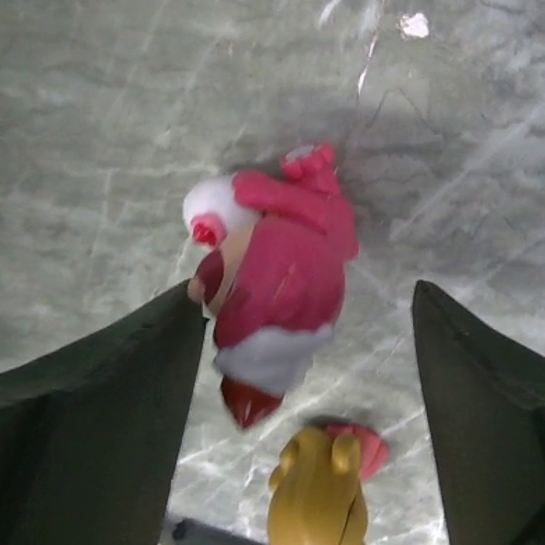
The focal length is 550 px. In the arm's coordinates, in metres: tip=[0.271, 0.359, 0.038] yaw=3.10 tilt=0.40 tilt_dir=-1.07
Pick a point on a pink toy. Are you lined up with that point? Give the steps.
Pink toy: pixel (270, 281)
Where the gripper would land: (306, 294)
Offset right in the image ≈ 0.000 m
Offset up in the image ≈ 0.023 m
Image right, in the arm's axes = (cos(yaw), sin(yaw)) = (cos(3.10), sin(3.10)) = (-0.999, 0.042)
Image up, in the arm's axes = (-sin(yaw), cos(yaw)) = (-0.042, -0.999)
Move = offset right × image right + offset up × image up = 0.000 × (-0.999, 0.042) + 0.023 × (-0.042, -0.999) = (-0.001, -0.023) m
New position = tip + move = (0.271, 0.359) + (-0.001, -0.023) = (0.270, 0.336) m
Distance to move = √((-0.001)² + (-0.023)²) = 0.023 m
Lined up (within 0.02 m)? 0.023 ≥ 0.02, so no
